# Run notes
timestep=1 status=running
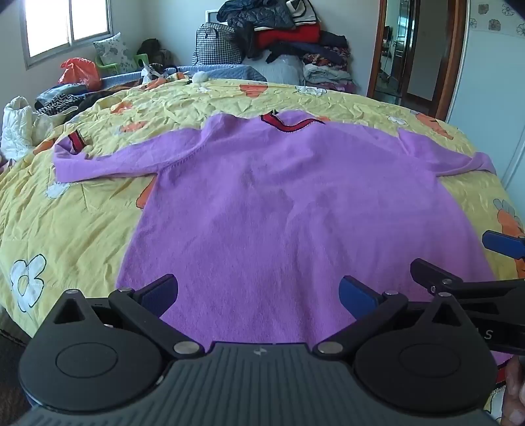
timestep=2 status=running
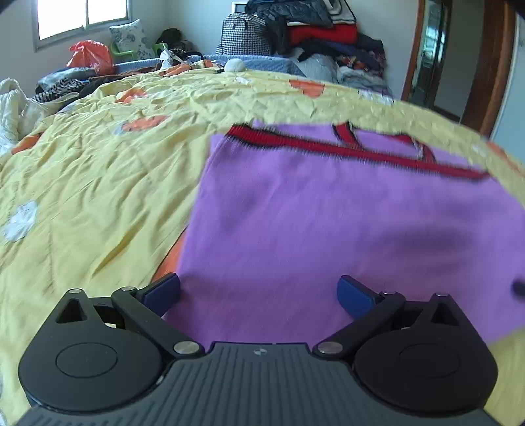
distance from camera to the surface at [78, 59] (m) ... 0.859
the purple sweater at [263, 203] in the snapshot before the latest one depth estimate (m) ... 0.300
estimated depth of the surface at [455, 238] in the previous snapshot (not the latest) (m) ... 0.255
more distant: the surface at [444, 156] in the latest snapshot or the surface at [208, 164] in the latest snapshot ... surface at [444, 156] in the latest snapshot
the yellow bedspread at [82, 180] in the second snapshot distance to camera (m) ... 0.230
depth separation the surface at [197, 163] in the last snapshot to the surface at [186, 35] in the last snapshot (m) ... 1.868
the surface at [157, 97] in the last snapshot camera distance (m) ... 0.427
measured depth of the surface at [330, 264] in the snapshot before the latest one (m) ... 0.237
